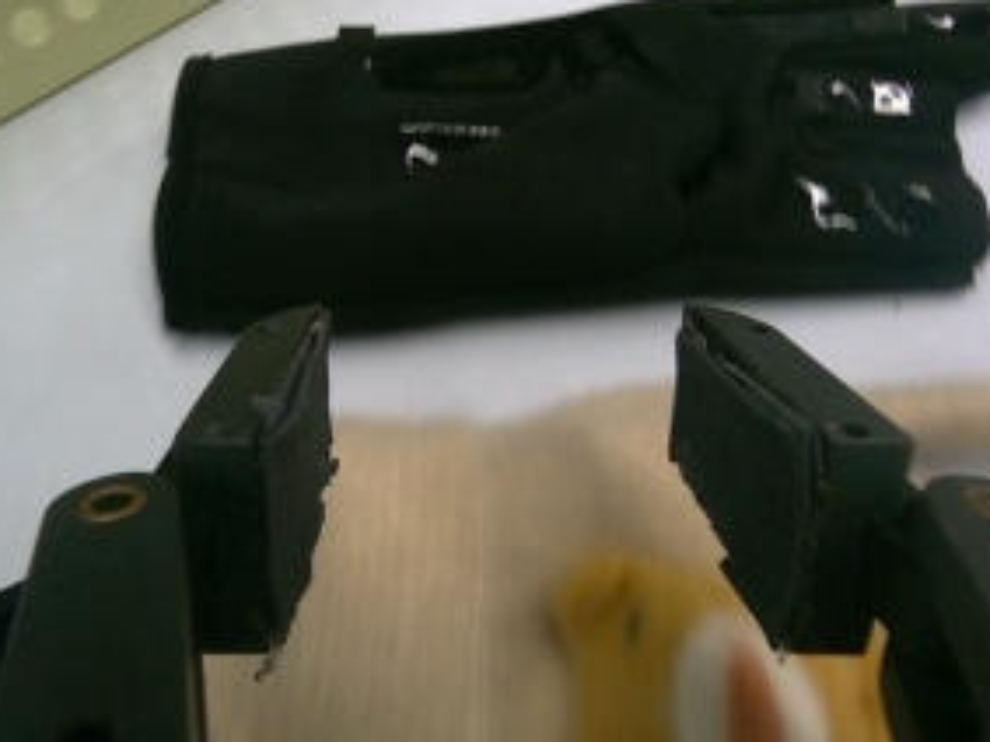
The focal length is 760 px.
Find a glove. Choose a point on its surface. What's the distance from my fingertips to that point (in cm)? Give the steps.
Where the fingertips would meet: at (499, 365), depth ~ 11.2 cm
Glove: at (673, 148), depth ~ 17.1 cm
Forward = object depth - fingertip depth = 17.1 - 11.2 = 5.9 cm
Right of the fingertips ~ 4.4 cm
Down from the fingertips ~ -4.5 cm
Total distance = sqrt(forward**2 + right**2 + down**2) = sqrt(5.9**2 + 4.4**2 + (-4.5)**2) = 8.6 cm
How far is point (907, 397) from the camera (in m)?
0.131
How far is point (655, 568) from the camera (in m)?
0.115
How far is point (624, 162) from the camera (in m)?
0.170
